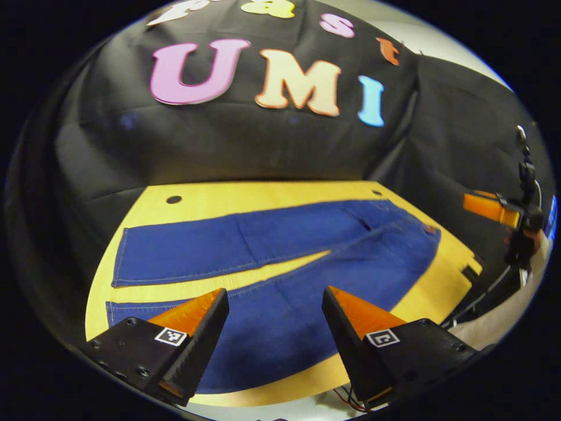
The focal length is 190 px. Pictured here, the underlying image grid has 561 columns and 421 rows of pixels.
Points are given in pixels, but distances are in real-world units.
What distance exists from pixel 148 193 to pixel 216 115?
1.260 ft

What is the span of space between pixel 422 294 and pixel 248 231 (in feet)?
1.287

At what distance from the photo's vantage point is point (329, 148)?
717 millimetres

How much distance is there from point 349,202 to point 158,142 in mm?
686

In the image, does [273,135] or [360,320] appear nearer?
[360,320]

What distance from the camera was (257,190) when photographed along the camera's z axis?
0.644 meters

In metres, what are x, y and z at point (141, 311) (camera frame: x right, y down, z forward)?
(-0.202, 0.164, 0.175)

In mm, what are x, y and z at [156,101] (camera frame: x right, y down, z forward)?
(-392, -398, 398)

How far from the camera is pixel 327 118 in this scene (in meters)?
0.634

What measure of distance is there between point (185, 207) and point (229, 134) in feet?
1.005

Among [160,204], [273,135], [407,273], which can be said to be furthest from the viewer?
[273,135]

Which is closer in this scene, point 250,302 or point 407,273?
point 250,302

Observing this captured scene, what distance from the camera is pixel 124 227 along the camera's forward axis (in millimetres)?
363

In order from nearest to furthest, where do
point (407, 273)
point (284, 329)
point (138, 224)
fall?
point (284, 329) → point (407, 273) → point (138, 224)

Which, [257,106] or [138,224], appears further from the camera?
[257,106]

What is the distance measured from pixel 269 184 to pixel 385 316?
66.1cm

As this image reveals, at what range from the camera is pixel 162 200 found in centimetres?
51.1

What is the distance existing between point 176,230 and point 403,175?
110.7 cm

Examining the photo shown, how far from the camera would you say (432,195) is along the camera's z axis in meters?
0.723

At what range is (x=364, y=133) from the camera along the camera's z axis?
72.3cm

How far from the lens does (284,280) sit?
0.277m

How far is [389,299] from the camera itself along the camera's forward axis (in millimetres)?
242

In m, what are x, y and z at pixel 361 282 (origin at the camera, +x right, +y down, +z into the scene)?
(0.141, 0.140, 0.281)
